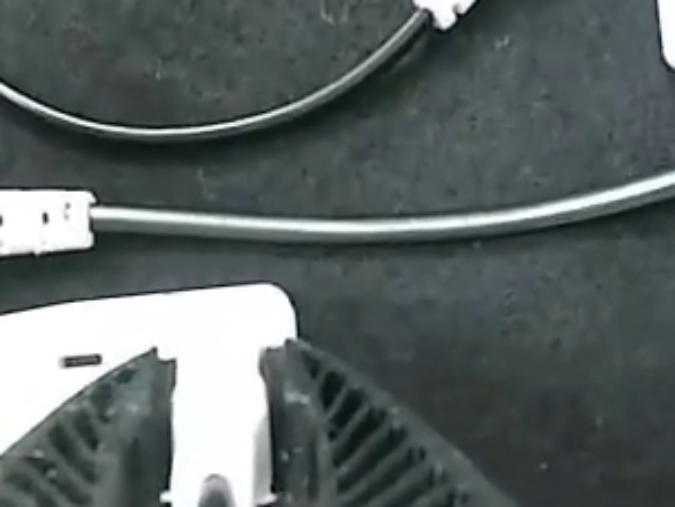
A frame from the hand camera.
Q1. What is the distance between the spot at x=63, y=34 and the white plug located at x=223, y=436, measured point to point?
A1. Around 8.6 centimeters, point to point.

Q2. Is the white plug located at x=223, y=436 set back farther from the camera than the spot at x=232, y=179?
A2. No.

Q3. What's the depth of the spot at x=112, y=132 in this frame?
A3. 16.7 centimeters or so.

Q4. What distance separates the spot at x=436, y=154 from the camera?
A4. About 16.5 centimeters from the camera.

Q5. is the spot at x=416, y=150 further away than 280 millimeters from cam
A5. No.

